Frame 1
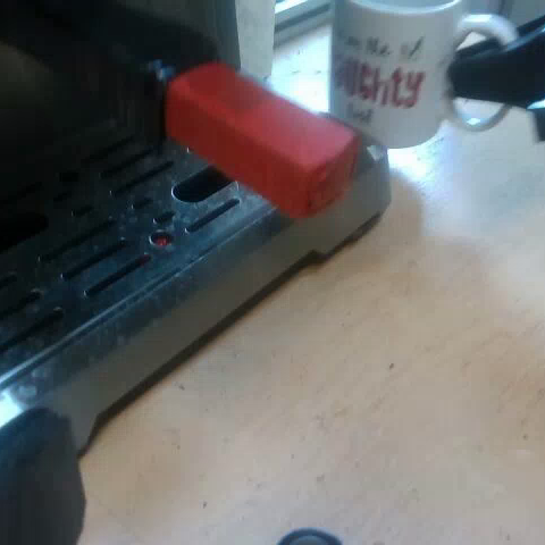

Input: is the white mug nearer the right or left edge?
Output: right
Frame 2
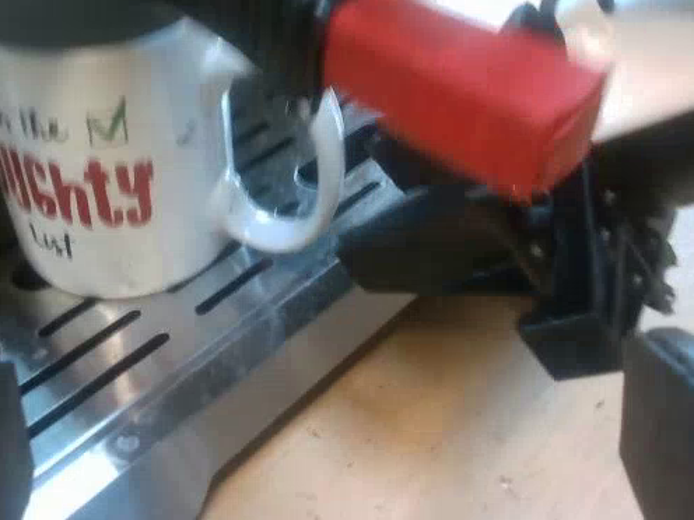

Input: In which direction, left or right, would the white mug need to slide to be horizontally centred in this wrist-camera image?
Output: right
